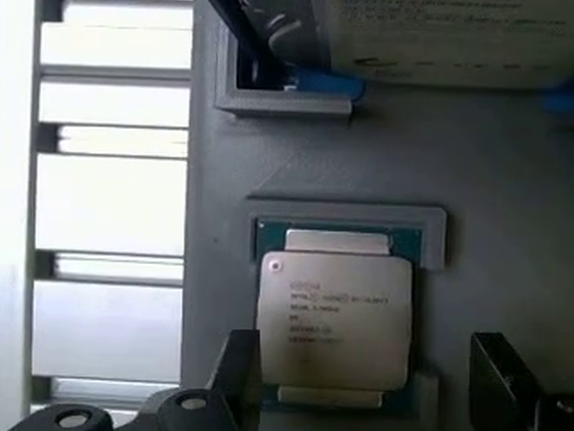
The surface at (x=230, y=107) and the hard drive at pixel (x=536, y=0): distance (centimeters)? Around 8.1 centimeters, point to point.
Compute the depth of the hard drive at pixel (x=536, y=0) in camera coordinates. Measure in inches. About 3.5 inches from the camera.
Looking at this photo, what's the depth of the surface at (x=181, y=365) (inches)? Its depth is about 8.0 inches.
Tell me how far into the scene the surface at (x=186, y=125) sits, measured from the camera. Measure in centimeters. Maybe 20.0 centimeters.
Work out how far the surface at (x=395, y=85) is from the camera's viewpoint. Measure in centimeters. I'd estimate 18.9 centimeters.
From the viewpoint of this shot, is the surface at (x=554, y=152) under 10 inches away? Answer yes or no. Yes
